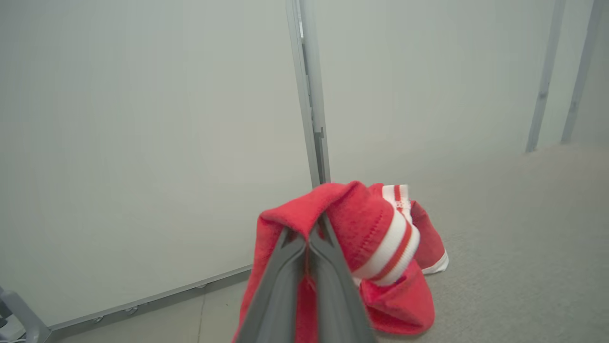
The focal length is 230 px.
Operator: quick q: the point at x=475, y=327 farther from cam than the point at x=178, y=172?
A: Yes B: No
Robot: B
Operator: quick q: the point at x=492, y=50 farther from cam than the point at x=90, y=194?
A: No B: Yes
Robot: B
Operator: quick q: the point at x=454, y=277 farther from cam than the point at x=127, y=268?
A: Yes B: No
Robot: B
